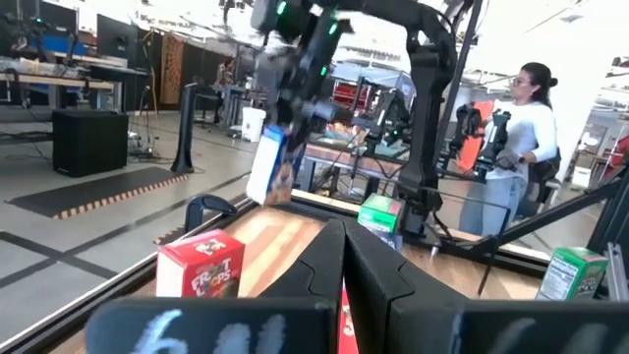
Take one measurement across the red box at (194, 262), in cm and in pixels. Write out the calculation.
Physical size ≈ 8.2 cm
Opposite edges: (157, 262), (242, 264)
Apparent size = √((242 − 157)² + (264 − 262)²) = 85 px
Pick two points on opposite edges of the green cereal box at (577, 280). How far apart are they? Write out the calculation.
Physical size ≈ 8.0 cm
Opposite edges: (547, 268), (595, 287)
Apparent size = √((595 − 547)² + (287 − 268)²) = 52 px
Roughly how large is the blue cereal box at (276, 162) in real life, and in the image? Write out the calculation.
Physical size ≈ 12.4 cm
Opposite edges: (265, 204), (286, 131)
Apparent size = √((286 − 265)² + (204 − 131)²) = 76 px
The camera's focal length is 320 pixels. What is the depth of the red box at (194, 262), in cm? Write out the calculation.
Distance from the camera = focal length × physical size / apparent size = 320 × 8.2 / 85 = 30.9 cm
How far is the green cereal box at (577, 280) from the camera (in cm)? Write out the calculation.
Distance from the camera = focal length × physical size / apparent size = 320 × 8.0 / 52 = 49.2 cm
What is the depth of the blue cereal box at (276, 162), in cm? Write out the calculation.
Distance from the camera = focal length × physical size / apparent size = 320 × 12.4 / 76 = 52.2 cm
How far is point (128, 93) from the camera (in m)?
3.634
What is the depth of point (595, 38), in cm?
405.0
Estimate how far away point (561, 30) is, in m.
4.168
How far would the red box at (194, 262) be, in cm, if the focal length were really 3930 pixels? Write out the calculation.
Distance from the camera = focal length × physical size / apparent size = 3930 × 8.2 / 85 = 379.1 cm
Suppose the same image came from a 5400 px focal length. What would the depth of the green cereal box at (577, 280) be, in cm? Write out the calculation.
Distance from the camera = focal length × physical size / apparent size = 5400 × 8.0 / 52 = 830.8 cm
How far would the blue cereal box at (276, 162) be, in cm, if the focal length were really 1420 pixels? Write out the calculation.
Distance from the camera = focal length × physical size / apparent size = 1420 × 12.4 / 76 = 231.7 cm
